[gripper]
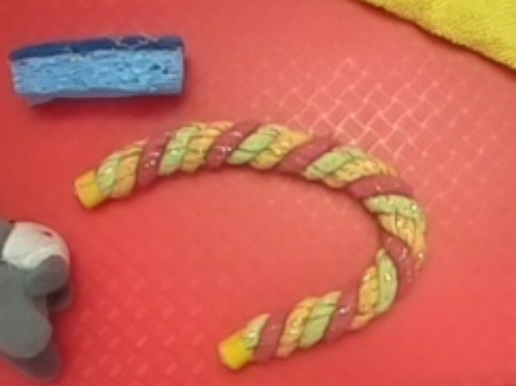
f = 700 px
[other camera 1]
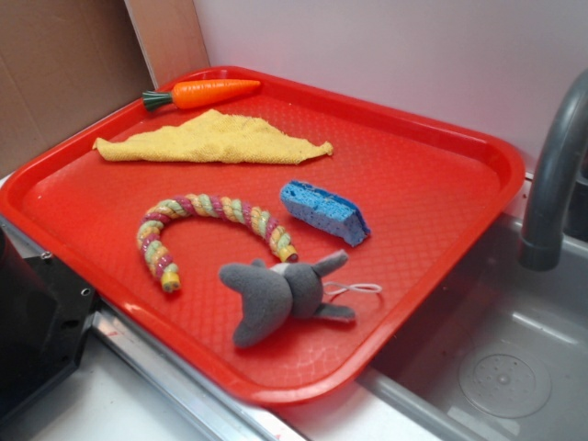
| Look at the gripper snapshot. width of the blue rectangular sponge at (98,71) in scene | 0.023 meters |
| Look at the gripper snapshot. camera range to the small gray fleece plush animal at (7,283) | 0.254 meters |
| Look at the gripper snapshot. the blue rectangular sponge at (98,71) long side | 0.068 meters |
